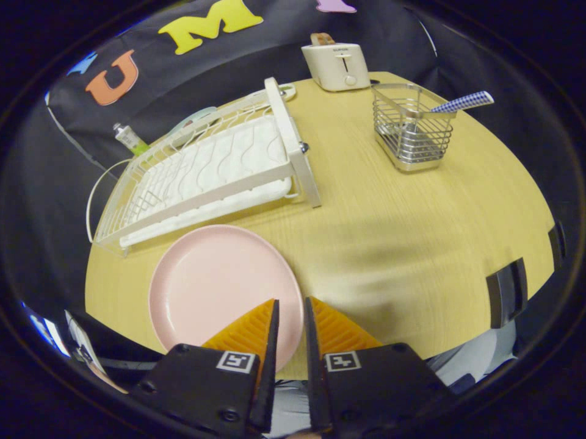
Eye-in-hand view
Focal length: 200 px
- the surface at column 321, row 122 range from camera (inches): 13.4
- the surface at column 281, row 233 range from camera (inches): 8.5
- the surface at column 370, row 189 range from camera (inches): 8.8
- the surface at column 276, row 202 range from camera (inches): 9.5
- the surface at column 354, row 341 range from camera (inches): 3.2
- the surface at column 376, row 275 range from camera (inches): 6.5
